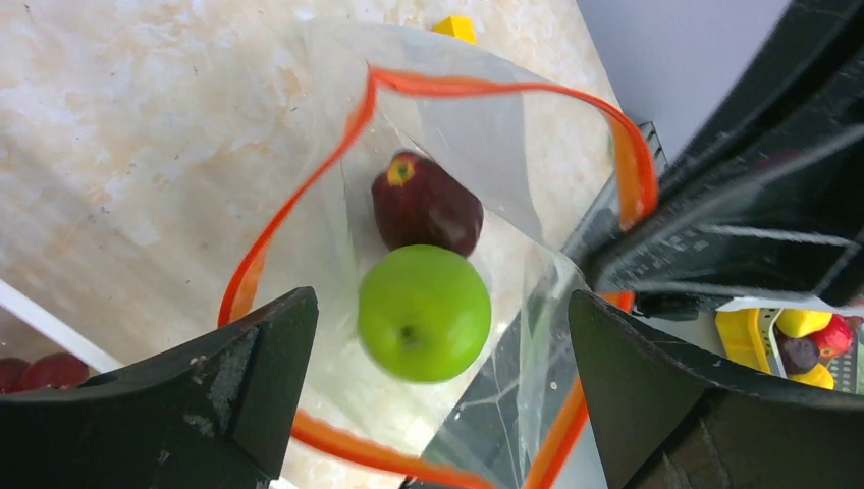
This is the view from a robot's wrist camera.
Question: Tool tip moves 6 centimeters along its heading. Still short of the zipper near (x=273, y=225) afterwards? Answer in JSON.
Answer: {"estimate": true}

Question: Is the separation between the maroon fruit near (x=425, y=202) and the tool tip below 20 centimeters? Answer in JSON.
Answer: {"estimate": true}

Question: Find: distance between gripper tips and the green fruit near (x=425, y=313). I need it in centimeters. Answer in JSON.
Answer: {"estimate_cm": 9}

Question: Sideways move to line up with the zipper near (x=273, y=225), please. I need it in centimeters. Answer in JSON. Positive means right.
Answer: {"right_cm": -11}

